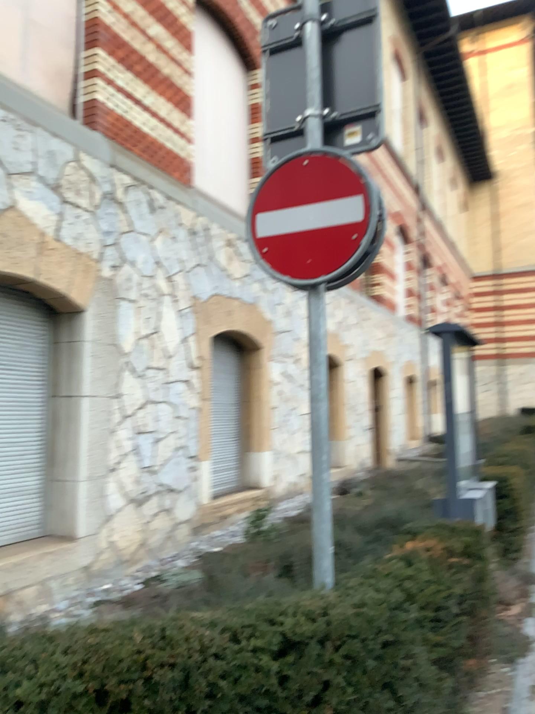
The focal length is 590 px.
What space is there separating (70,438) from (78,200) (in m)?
1.91

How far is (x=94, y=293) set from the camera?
15.8 ft

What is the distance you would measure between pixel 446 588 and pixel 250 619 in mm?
1169

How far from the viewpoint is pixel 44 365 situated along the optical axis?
15.7 ft

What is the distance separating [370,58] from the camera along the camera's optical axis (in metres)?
2.48

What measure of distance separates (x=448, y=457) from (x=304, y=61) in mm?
2679

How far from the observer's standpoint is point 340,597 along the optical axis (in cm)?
212

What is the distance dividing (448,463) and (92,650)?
2.95 metres

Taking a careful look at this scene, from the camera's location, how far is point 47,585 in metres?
4.21

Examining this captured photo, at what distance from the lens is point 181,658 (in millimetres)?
1623

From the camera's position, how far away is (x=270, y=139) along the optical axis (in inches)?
106

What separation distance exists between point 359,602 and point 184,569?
2468mm

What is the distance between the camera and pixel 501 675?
3230 millimetres

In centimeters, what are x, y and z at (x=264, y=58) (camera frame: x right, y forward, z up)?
(-1, 277, 136)

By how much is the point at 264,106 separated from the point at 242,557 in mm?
3136

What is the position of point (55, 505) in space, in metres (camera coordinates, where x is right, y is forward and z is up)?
(-1.67, 4.68, -1.24)

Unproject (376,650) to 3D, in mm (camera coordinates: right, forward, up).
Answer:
(370, 1986, -1012)

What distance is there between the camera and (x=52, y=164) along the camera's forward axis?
181 inches
